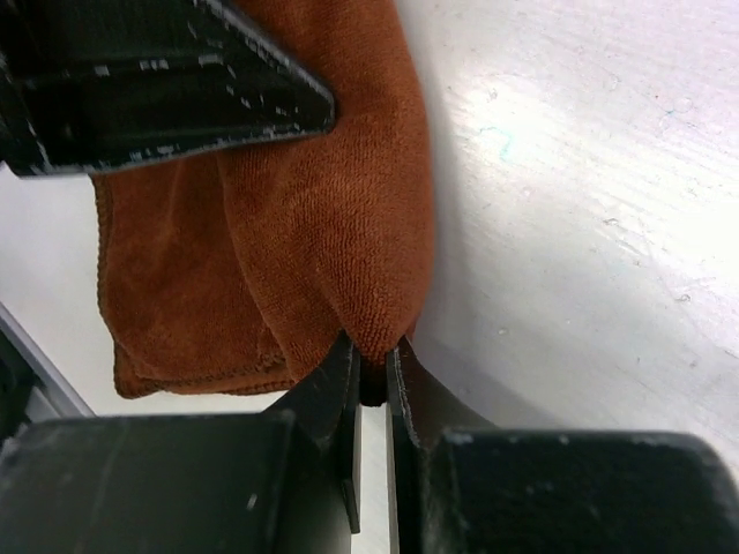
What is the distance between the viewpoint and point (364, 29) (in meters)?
0.147

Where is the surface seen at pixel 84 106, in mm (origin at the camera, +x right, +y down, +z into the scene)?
(-77, -46, 117)

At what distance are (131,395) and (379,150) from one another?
179mm

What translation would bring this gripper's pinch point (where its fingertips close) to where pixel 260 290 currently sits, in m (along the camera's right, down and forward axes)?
(-0.038, -0.016, 0.000)

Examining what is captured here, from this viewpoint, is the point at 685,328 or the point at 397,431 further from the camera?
the point at 685,328

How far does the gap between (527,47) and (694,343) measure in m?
0.104

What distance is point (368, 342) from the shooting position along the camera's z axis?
0.124 m

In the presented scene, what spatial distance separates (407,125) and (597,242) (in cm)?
6.9

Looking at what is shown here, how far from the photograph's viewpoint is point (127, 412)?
0.247m

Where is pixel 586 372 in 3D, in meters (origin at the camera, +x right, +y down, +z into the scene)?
(0.065, 0.028, 0.142)

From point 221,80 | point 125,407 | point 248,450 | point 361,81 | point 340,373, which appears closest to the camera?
point 248,450

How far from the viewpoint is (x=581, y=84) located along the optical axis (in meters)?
0.139

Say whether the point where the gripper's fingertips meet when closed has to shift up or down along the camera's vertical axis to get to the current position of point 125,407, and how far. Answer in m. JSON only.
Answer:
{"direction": "down", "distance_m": 0.050}

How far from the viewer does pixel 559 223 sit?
0.143m

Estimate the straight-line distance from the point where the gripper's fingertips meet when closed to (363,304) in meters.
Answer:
0.026

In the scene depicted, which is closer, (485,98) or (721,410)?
(721,410)

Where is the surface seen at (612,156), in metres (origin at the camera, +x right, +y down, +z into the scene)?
(0.070, -0.039, 0.136)

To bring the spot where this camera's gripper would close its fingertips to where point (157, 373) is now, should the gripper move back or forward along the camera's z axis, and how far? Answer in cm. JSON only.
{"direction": "forward", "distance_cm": 5.1}

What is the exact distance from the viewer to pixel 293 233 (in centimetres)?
14.0

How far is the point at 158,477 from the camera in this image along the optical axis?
1.22 inches

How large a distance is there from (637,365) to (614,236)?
0.039m

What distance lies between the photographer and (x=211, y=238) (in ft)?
0.619

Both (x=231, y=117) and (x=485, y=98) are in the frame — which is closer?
(x=231, y=117)

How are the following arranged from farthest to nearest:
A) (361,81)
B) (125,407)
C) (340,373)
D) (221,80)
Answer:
1. (125,407)
2. (361,81)
3. (221,80)
4. (340,373)

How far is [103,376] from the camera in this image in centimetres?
25.6

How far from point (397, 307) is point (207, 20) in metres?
0.090

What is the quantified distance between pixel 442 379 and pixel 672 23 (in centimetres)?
12.9
